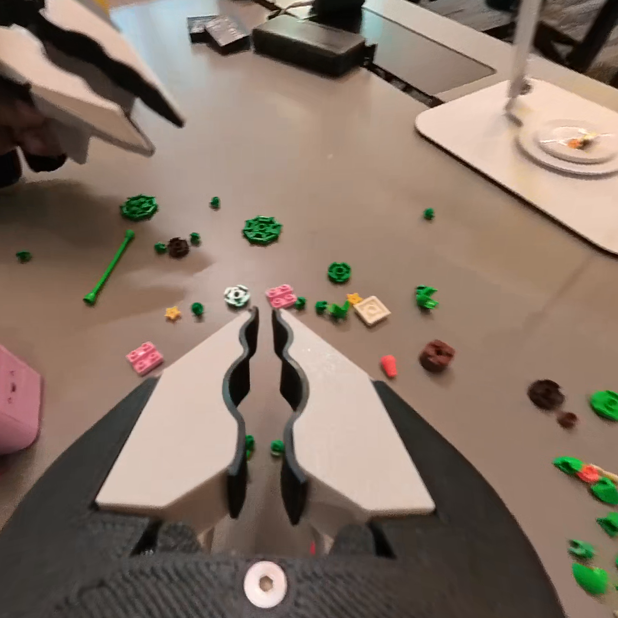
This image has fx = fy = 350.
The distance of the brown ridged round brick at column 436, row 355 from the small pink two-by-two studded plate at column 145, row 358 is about 16.9 cm.
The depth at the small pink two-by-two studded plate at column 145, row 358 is 19.7 cm.
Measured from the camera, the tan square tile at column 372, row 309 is 22.9 cm away.
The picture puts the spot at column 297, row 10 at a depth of 54.9 cm.
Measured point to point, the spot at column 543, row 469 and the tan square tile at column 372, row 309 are 11.9 cm apart.
